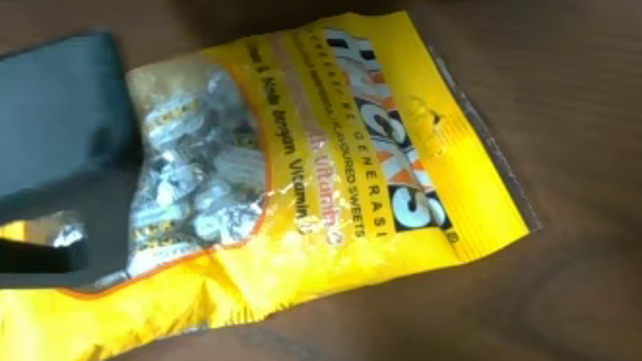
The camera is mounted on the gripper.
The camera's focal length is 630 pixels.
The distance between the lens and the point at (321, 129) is 19.6 cm.
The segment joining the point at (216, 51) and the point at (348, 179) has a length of 6.6 cm.
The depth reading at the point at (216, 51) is 21.7 cm.
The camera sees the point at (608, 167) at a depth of 21.5 cm.
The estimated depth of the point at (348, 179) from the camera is 18.9 cm.
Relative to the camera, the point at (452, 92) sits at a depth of 23.1 cm.
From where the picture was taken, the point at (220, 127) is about 20.0 cm away.
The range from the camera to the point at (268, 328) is 20.8 cm.
